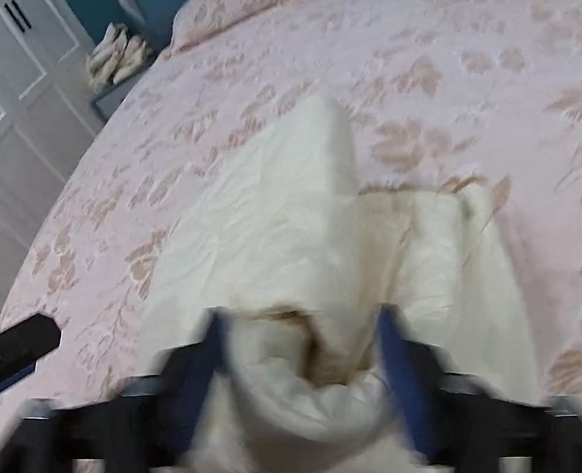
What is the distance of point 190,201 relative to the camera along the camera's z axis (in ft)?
1.742

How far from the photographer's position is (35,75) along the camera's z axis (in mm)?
1368

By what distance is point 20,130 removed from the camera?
4.136ft

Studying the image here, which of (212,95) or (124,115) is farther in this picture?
(124,115)

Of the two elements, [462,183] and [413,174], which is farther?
[413,174]

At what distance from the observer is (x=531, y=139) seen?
32.8 centimetres

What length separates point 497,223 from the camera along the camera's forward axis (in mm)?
290

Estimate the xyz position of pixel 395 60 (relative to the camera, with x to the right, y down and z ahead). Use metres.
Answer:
(0.178, -0.301, 0.552)

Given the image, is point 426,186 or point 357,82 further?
point 357,82

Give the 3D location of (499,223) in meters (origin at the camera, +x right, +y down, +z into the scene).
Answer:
(0.187, -0.011, 0.290)

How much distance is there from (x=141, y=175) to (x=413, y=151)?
0.521m

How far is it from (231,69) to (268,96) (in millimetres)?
282

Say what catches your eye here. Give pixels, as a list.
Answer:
- garment (300, 360)

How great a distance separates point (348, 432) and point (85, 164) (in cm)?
104.9

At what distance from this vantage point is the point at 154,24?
5.073ft

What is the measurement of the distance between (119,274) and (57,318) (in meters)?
0.152

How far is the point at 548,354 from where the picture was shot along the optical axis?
20.4cm

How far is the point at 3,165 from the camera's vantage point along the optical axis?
1159mm
